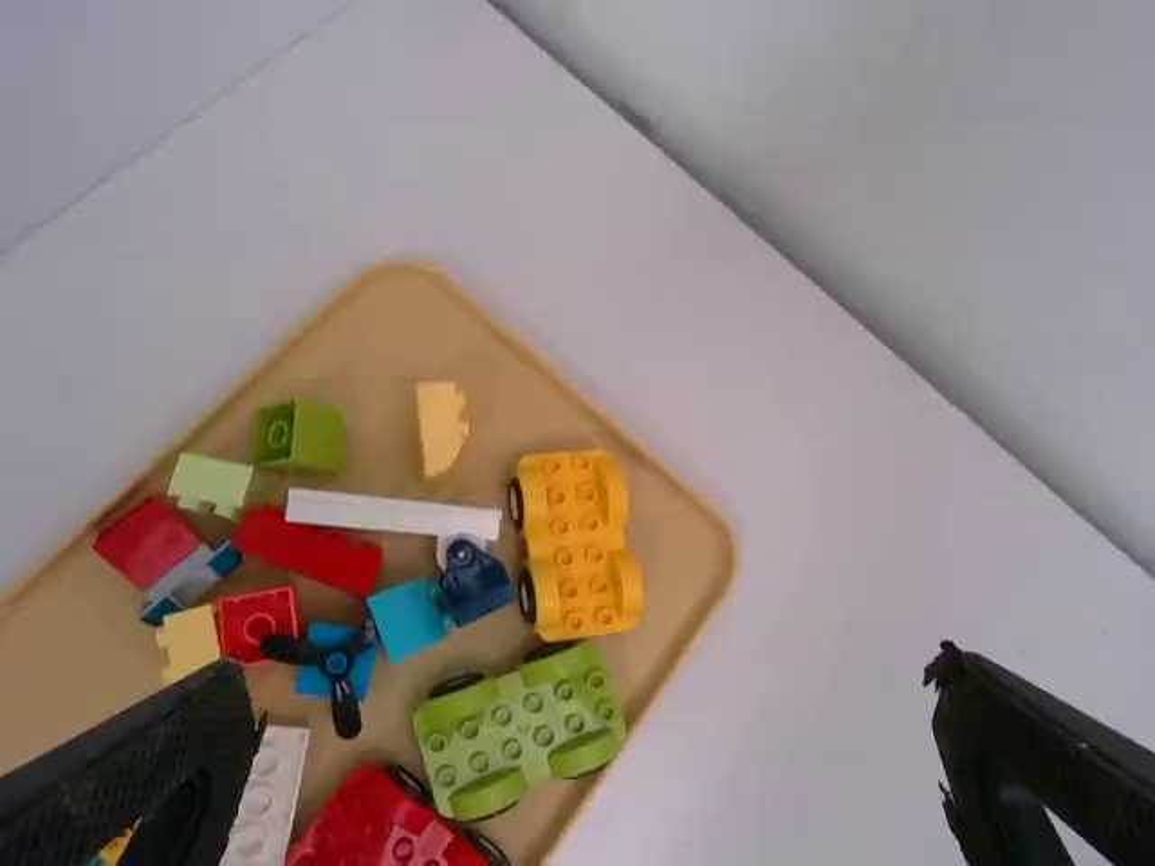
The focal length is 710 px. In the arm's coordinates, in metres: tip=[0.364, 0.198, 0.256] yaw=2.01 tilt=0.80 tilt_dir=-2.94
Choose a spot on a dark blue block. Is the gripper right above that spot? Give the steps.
Dark blue block: at (475, 580)
Spot straight below the gripper: (466, 679)
Error right in the picture ~ 0.002 m
Error up in the picture ~ 0.046 m
Picture right, in the arm's axes = (cos(yaw), sin(yaw)) = (cos(2.01), sin(2.01)) = (-0.425, 0.905)
Picture up, in the arm's axes = (-sin(yaw), cos(yaw)) = (-0.905, -0.425)
Move = error right * picture right + error up * picture up = 0.002 * (-0.425, 0.905) + 0.046 * (-0.905, -0.425) = (-0.042, -0.018) m
Goal = tip + move = (0.364, 0.198) + (-0.042, -0.018) = (0.322, 0.180) m
Distance to move = sqrt((-0.042)**2 + (-0.018)**2) = 0.046 m
Lined up (within 0.02 m)? 0.046 >= 0.02, so no
